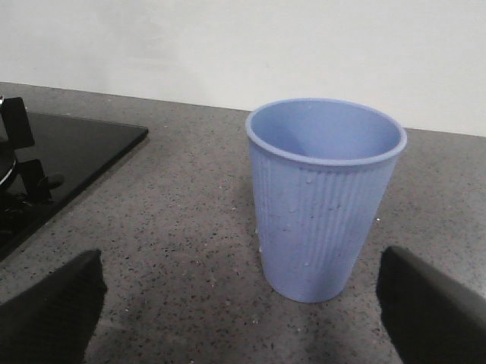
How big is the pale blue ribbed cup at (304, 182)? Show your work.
Real size ~ 11.8 cm
Opposite edges: (265, 276), (339, 101)
Apparent size = sqrt((339 - 265)**2 + (276 - 101)**2) = 190 px
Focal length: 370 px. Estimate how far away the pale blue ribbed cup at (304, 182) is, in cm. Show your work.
Depth = focal length * real size / apparent size = 370 * 11.8 / 190 = 23.0 cm
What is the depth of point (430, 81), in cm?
42.8
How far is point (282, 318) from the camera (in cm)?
22.1
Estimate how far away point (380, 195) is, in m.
0.188
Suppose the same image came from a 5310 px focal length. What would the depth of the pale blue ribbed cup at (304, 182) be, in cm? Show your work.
Depth = focal length * real size / apparent size = 5310 * 11.8 / 190 = 329.8 cm
